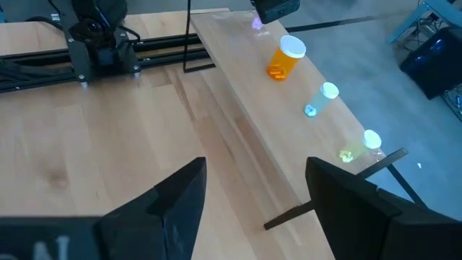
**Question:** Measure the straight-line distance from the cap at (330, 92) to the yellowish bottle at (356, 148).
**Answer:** 91 millimeters

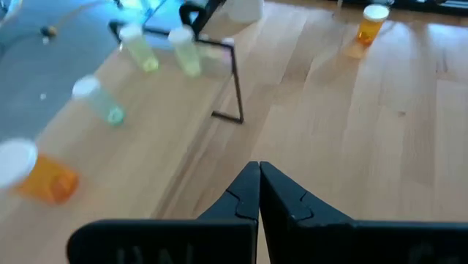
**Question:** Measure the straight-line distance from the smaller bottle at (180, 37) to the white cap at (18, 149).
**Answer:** 194 millimeters

